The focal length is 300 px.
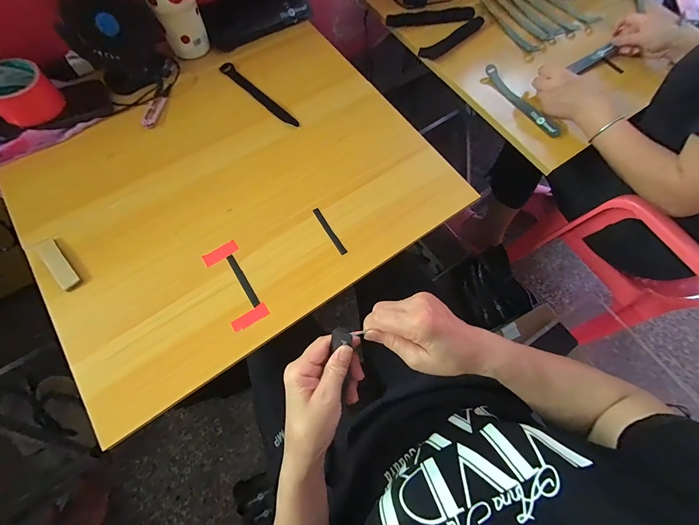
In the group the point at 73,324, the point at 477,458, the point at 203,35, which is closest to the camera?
the point at 477,458

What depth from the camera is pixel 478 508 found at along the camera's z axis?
0.793 ft

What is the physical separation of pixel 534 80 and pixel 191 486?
1241 mm

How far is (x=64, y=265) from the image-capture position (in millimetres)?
412

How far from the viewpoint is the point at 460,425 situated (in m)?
0.344

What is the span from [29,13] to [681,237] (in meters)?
1.102

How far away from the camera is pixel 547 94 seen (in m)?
0.578

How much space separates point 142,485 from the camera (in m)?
0.799

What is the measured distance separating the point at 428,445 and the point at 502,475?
3.61 inches

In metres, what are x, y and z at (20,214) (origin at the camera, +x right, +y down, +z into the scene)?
(-0.470, -0.068, 0.435)

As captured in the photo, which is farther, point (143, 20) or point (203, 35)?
point (203, 35)

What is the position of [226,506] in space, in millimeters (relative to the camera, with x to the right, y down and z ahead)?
(-315, 625, 783)

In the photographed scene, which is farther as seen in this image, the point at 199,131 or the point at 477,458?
the point at 199,131

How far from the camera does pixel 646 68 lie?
0.665 metres

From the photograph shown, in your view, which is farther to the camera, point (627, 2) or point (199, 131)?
point (627, 2)

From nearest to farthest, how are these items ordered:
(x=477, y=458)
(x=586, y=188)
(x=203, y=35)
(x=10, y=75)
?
(x=477, y=458) < (x=10, y=75) < (x=203, y=35) < (x=586, y=188)

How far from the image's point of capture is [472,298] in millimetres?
893

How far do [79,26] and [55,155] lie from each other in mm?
198

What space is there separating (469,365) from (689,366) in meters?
1.238

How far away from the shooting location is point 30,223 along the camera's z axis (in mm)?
429

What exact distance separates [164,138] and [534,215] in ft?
3.898

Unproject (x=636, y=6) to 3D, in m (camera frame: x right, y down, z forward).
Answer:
(0.693, -0.617, 0.735)

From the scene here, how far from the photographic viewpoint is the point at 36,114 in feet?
1.561
